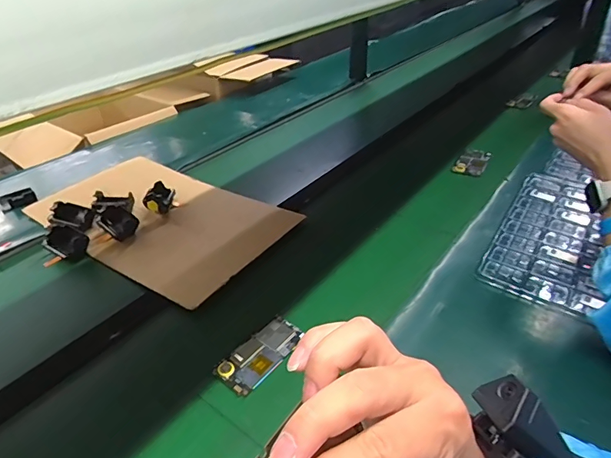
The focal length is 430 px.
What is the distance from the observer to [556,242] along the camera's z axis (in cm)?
74.0

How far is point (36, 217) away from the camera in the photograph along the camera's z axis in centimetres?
85.8

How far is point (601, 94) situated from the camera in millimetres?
653

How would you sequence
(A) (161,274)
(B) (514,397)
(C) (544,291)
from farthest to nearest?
1. (A) (161,274)
2. (C) (544,291)
3. (B) (514,397)

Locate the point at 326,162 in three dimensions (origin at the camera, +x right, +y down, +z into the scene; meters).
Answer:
(0.051, -0.166, 1.079)

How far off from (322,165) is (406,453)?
2.990 ft

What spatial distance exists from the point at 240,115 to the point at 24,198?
657mm

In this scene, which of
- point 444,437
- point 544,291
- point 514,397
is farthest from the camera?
point 544,291

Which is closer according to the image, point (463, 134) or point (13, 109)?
point (13, 109)

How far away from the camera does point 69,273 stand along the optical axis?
0.756 m

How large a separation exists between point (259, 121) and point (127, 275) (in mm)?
753

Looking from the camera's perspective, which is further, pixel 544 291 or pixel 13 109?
pixel 544 291

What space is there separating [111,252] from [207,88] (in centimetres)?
92.5

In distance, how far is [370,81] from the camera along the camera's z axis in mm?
1665

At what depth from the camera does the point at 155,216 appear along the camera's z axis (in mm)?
868

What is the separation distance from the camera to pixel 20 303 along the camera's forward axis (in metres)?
0.732

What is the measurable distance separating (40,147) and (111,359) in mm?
876

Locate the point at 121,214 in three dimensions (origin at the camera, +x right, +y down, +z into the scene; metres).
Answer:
(-0.349, -0.029, 0.822)

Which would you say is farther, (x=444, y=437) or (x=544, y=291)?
(x=544, y=291)

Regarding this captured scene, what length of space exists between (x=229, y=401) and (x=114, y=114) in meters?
1.433

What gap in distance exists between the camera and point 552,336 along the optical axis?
0.589 m

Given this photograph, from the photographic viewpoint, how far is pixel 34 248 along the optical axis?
0.775 metres

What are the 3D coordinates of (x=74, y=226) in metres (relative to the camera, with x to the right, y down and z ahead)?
(-0.430, -0.005, 0.805)
